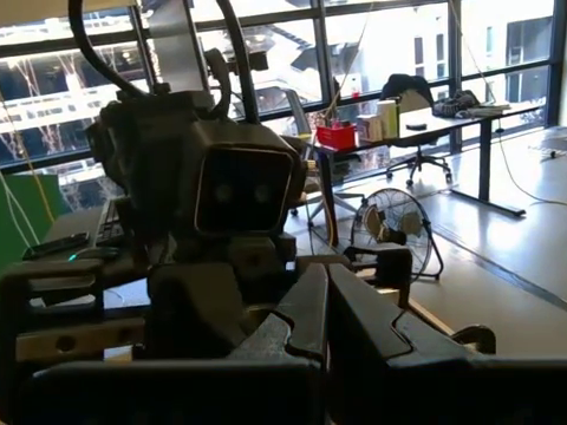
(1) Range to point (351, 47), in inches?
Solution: 137.4 in
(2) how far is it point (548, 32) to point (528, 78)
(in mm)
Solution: 517 mm
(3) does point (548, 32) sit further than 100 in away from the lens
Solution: Yes
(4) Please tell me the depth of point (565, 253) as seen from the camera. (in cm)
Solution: 227.4 cm
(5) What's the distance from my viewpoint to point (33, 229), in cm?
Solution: 266.3 cm
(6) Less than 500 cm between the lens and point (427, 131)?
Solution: Yes
